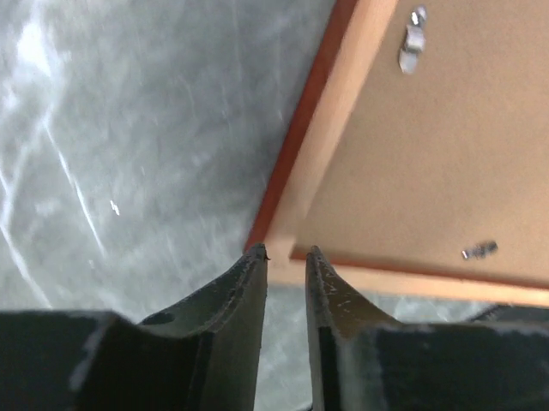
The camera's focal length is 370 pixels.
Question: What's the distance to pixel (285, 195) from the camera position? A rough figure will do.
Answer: about 16 cm

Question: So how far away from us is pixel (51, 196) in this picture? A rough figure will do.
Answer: about 15 cm

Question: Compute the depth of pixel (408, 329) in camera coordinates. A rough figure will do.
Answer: about 3 cm

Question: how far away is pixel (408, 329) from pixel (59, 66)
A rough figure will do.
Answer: about 14 cm

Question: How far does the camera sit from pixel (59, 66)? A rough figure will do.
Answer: about 12 cm

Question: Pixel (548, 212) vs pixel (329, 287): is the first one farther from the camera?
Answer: yep

